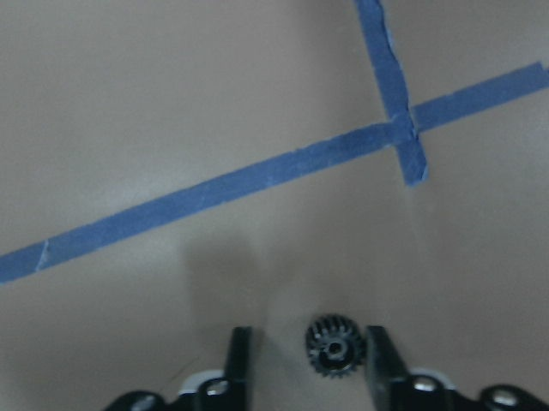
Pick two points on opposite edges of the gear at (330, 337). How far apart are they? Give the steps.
True size ≈ 2.3 cm
Endpoints: (320, 317), (348, 373)
Size in the image = √((348 − 320)² + (373 − 317)²) = 63 px
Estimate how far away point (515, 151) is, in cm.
14.9
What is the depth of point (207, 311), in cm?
15.3
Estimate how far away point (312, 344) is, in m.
0.15
